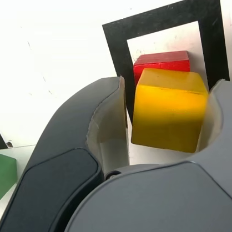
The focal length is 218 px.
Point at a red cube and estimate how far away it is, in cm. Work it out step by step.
Pixel: (161, 61)
Edge pixels: (133, 71), (188, 57)
Size in pixels = sqrt((188 - 133)^2 + (71 - 57)^2) = 57 px
Physical size ≈ 4.2 cm
Depth = focal length * physical size / size in pixels = 218 * 4.2 / 57 = 16.1 cm
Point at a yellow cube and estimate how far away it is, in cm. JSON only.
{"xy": [170, 110], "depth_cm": 12.0}
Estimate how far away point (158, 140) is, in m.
0.125
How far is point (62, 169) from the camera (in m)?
0.069
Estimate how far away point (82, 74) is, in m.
0.216
